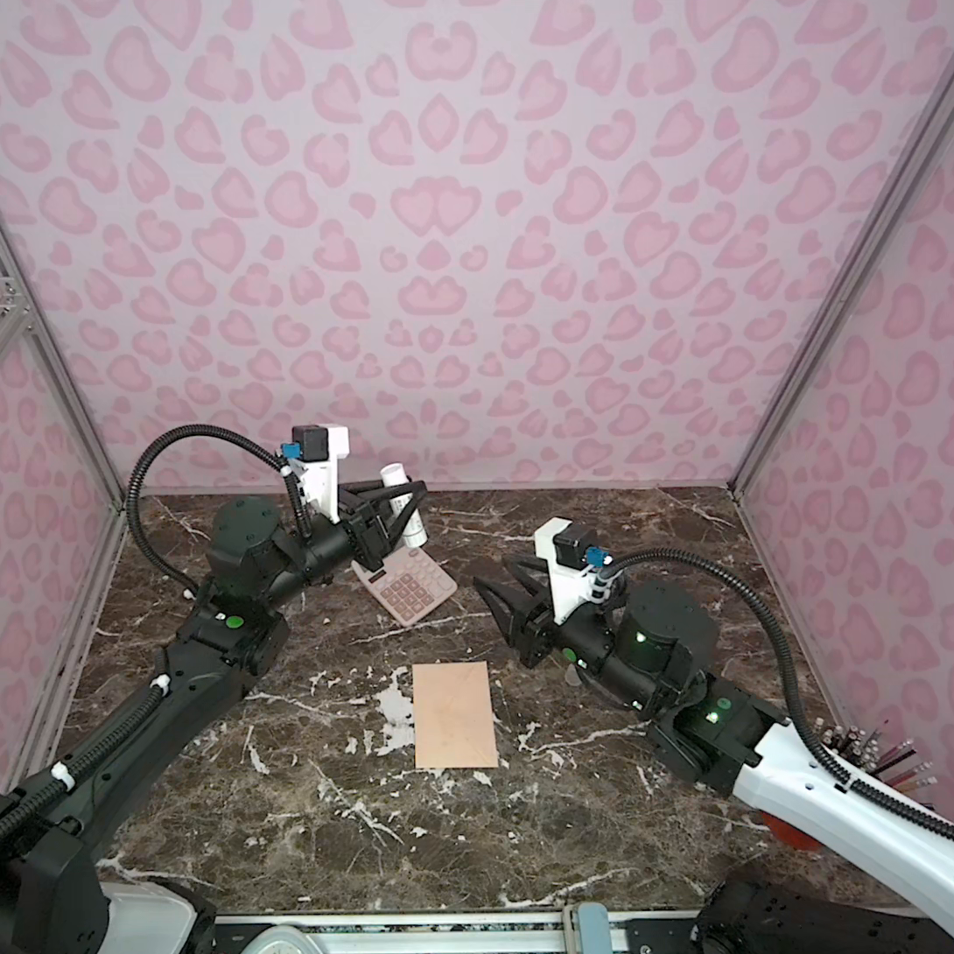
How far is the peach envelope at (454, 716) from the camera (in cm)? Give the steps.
Edge pixels: (414, 718), (493, 713)
Real size ≈ 11.2 cm
Apparent size = √((493 − 414)² + (718 − 713)²) = 79 px
Focal length ≈ 650 px
Distance from the camera = focal length × real size / apparent size = 650 × 11.2 / 79 = 92.2 cm
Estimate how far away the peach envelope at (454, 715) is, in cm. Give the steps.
Edge pixels: (451, 663), (456, 767)
Real size ≈ 15.2 cm
Apparent size = √((456 − 451)² + (767 − 663)²) = 104 px
Distance from the camera = focal length × real size / apparent size = 650 × 15.2 / 104 = 95.0 cm
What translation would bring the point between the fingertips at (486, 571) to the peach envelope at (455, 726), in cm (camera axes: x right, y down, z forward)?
-1.0, 23.1, 24.0
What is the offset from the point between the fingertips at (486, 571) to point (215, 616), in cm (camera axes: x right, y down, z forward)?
-25.8, 3.7, -9.7
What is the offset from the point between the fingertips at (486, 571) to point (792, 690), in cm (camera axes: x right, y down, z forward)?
19.0, 7.7, -21.8
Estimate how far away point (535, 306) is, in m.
0.999
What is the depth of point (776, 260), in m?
0.943
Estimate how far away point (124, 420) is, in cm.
115.2
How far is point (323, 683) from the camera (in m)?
0.975
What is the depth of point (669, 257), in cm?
94.4
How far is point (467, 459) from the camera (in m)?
1.229
